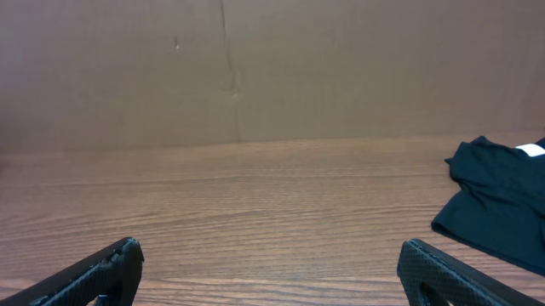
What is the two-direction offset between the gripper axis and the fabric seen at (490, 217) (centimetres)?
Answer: Right by 28.8 centimetres and down by 15.6 centimetres.
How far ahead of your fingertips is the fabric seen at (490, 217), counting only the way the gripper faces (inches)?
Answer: 8.7 inches.
